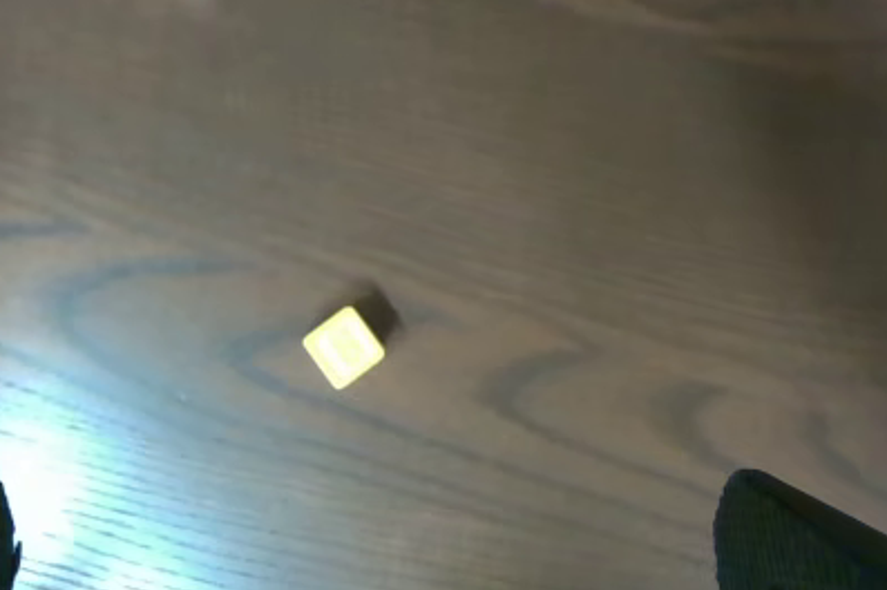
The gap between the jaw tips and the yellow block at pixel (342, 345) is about 258 millimeters.
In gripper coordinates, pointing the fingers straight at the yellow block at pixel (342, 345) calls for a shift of 7 millimeters to the left and 111 millimeters down.
